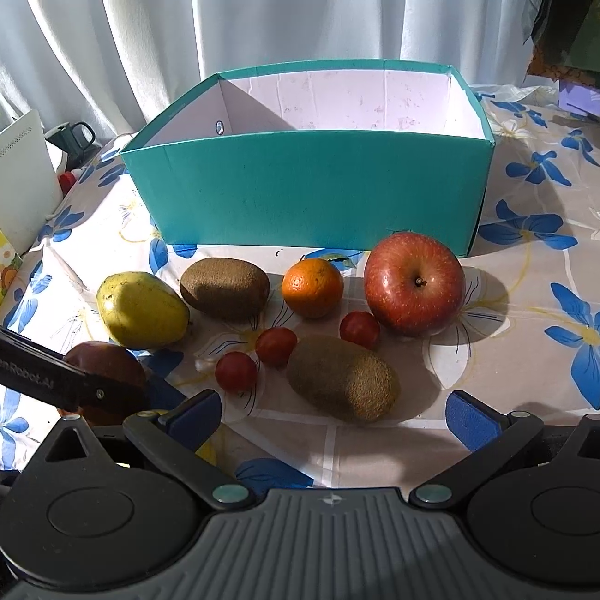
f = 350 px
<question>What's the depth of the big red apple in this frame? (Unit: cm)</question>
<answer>around 20.0 centimeters</answer>
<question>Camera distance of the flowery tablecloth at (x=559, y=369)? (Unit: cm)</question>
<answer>around 20.5 centimeters</answer>
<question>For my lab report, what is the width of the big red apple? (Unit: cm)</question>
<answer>around 6.4 centimeters</answer>
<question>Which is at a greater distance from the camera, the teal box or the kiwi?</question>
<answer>the teal box</answer>
